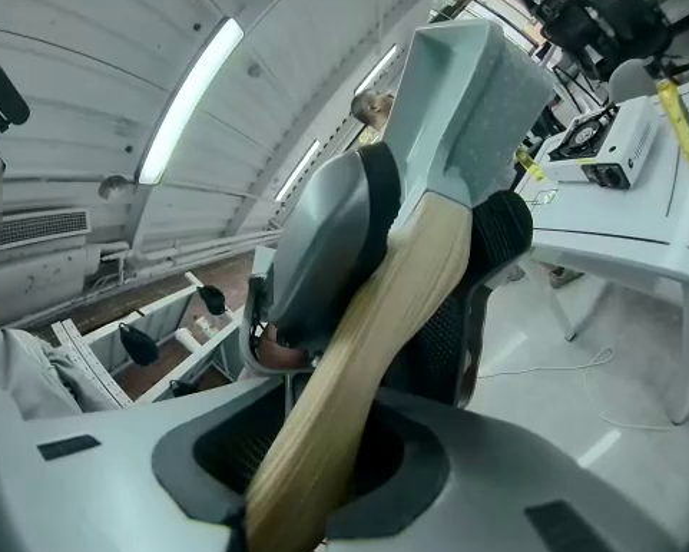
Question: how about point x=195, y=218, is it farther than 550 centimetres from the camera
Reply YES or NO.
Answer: NO

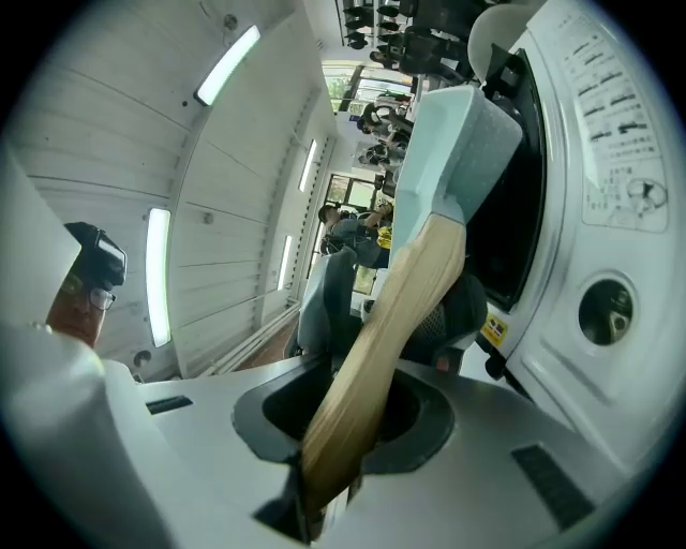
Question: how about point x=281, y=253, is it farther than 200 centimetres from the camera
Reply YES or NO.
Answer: YES

